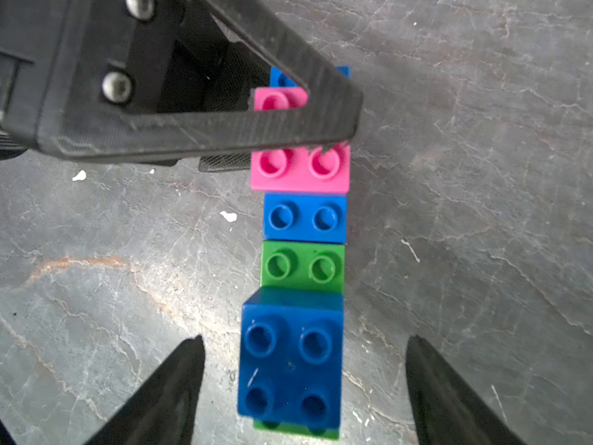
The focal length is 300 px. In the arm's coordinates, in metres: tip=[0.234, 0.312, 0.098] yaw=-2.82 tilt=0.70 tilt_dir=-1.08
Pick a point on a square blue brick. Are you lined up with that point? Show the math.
Square blue brick: pixel (291, 360)
Going straight down, the gripper lands at: (307, 353)
Gap right in the picture ≈ -0.003 m
Gap up in the picture ≈ 0.002 m
Picture right, in the arm's axes = (cos(yaw), sin(yaw)) = (cos(-2.82), sin(-2.82)) = (-0.949, -0.316)
Picture up, in the arm's axes = (-sin(yaw), cos(yaw)) = (0.316, -0.949)
Move = gap right × picture right + gap up × picture up = -0.003 × (-0.949, -0.316) + 0.002 × (0.316, -0.949) = (0.003, -0.001) m
Target = tip + move = (0.234, 0.312) + (0.003, -0.001) = (0.237, 0.311) m
Length of the move = √(0.003² + (-0.001)²) = 0.003 m
Lined up (within 0.02 m)? 0.003 < 0.02, so yes
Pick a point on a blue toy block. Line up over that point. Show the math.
Blue toy block: pixel (302, 216)
Going straight down, the gripper lands at: (307, 353)
Gap right in the picture ≈ -0.002 m
Gap up in the picture ≈ 0.041 m
Picture right, in the arm's axes = (cos(yaw), sin(yaw)) = (cos(-2.82), sin(-2.82)) = (-0.949, -0.316)
Picture up, in the arm's axes = (-sin(yaw), cos(yaw)) = (0.316, -0.949)
Move = gap right × picture right + gap up × picture up = -0.002 × (-0.949, -0.316) + 0.041 × (0.316, -0.949) = (0.015, -0.038) m
Target = tip + move = (0.234, 0.312) + (0.015, -0.038) = (0.249, 0.274) m
Length of the move = √(0.015² + (-0.038)²) = 0.041 m
Already lined up (within 0.02 m)? 0.041 ≥ 0.02, so no
